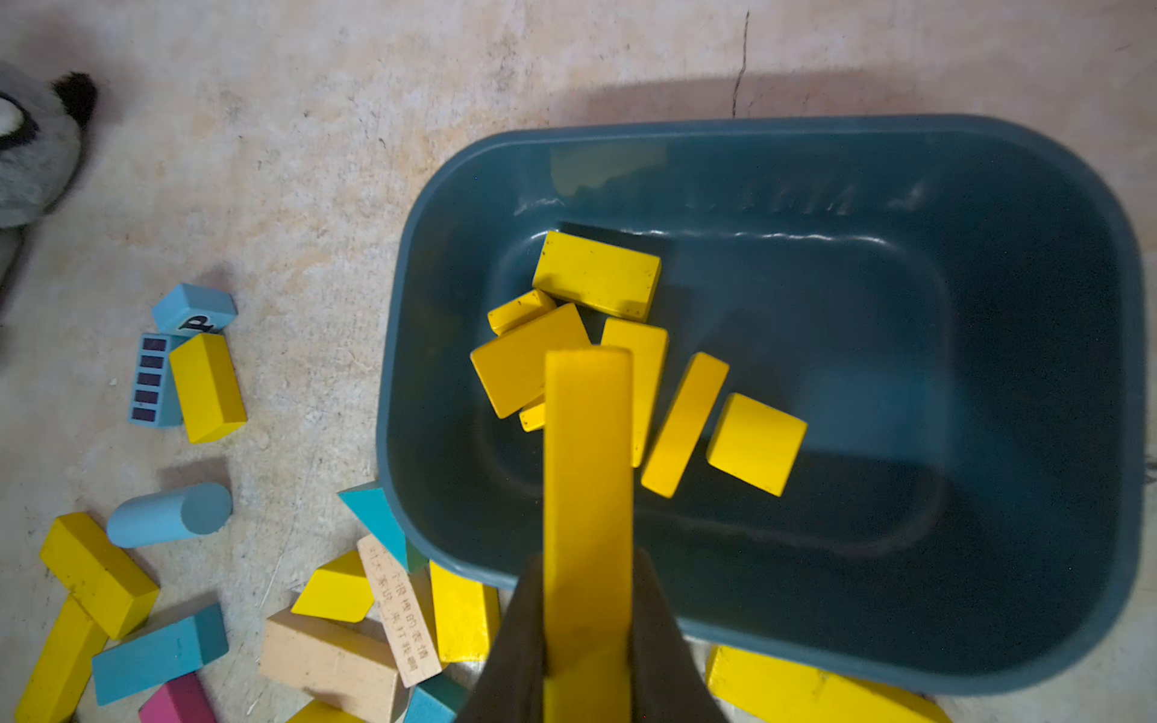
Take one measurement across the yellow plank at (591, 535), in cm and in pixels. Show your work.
Real span ~ 1.7 cm
Edge pixels: (544, 535), (631, 535)
Span in the image = 631 - 544 = 87 px
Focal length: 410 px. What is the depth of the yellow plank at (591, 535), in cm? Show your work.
Distance = focal length * real span / span in the image = 410 * 1.7 / 87 = 8.0 cm
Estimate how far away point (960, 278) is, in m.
0.170
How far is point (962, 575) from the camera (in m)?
0.147
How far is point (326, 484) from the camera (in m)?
0.248
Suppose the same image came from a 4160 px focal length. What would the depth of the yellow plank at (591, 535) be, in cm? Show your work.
Distance = focal length * real span / span in the image = 4160 * 1.7 / 87 = 81.3 cm
